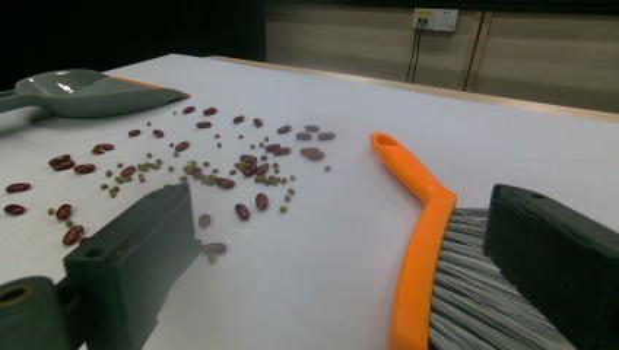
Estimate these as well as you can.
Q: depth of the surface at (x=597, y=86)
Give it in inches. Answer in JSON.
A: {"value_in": 44.1}
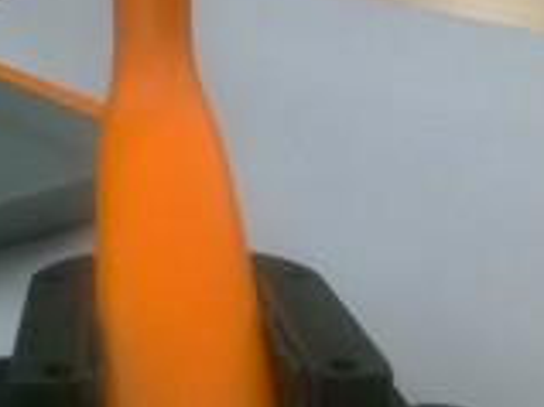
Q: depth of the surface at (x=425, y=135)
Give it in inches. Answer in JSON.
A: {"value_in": 12.4}
